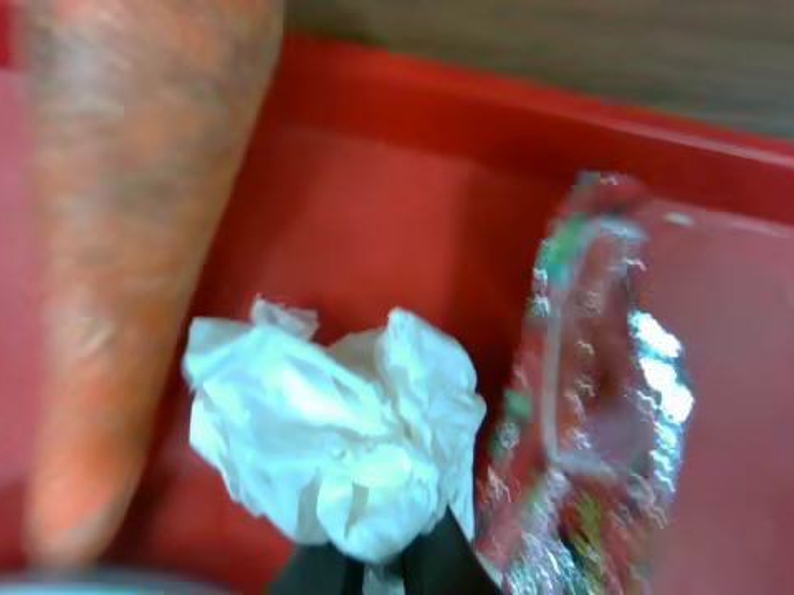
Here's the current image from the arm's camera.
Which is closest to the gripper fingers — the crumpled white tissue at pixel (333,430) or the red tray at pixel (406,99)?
the crumpled white tissue
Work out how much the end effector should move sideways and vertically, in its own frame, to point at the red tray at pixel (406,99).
4 mm right, 61 mm up
